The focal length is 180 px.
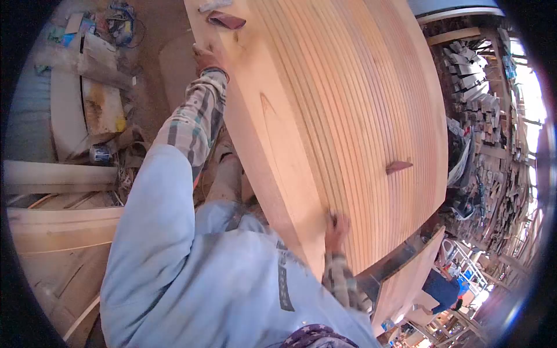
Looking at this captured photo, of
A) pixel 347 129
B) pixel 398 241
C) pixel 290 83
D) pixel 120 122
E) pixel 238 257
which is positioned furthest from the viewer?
pixel 120 122

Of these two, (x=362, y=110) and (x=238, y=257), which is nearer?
(x=238, y=257)

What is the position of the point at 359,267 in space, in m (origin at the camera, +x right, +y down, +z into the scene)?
(0.404, 0.480, 0.703)

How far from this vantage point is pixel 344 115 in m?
0.502

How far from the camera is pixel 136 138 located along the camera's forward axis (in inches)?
35.27

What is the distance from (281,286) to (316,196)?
330 mm

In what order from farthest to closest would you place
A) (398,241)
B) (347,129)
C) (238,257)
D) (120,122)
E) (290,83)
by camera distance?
(120,122)
(398,241)
(347,129)
(290,83)
(238,257)

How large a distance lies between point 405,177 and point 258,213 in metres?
0.631

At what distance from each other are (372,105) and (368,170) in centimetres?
23.0

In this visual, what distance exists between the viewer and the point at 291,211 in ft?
1.752

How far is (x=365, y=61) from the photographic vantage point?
1.553 ft

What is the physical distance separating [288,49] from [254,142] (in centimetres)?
28.6

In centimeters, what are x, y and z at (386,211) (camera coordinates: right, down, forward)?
(46.9, 18.1, 64.6)

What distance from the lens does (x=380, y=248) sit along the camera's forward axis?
706 mm

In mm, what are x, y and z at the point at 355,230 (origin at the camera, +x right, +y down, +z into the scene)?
(310, 242, 625)

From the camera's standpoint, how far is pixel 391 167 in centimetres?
56.5

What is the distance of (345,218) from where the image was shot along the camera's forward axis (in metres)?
0.520

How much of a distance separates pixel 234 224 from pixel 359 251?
22.15 inches

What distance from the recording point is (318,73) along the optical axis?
1.499 feet

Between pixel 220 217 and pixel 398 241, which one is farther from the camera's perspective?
pixel 398 241

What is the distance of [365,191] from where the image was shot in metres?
0.587

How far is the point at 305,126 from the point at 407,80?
1.796ft
